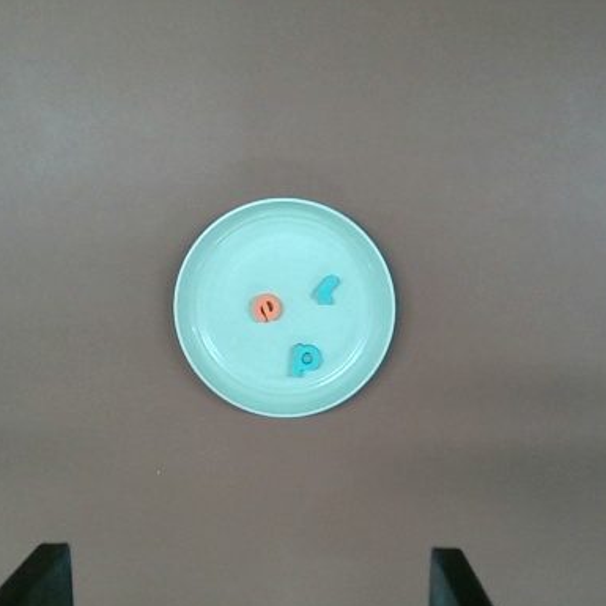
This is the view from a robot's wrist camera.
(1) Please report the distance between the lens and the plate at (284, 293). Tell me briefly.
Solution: The plate at (284, 293) has a depth from the camera of 56.4 cm.
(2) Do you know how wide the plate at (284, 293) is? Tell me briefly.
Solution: The width of the plate at (284, 293) is 19.8 cm.
